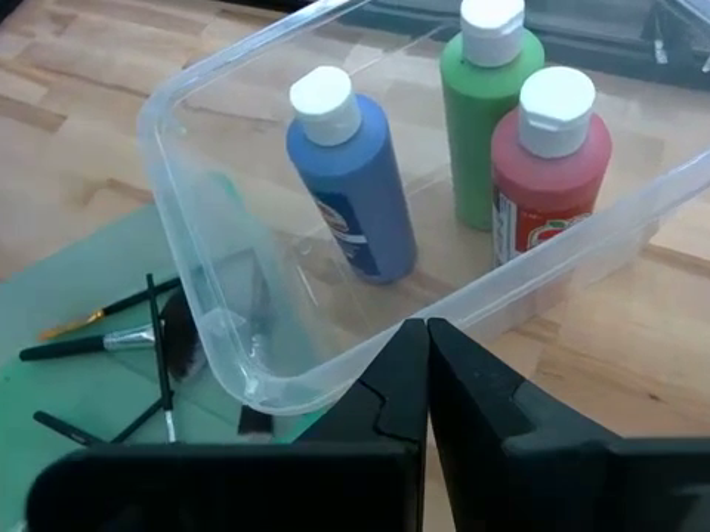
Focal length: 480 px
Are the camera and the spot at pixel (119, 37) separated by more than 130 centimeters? No.
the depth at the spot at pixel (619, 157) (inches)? The camera is 13.4 inches from the spot at pixel (619, 157).
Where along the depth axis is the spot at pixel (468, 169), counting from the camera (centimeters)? Around 28.0 centimeters.
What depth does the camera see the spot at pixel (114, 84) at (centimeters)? Somewhere near 50.6 centimeters.
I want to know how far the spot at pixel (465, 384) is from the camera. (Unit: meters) Roughly 0.075 meters from the viewpoint.
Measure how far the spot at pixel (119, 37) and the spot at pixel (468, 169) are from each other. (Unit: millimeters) 457 millimeters or so.
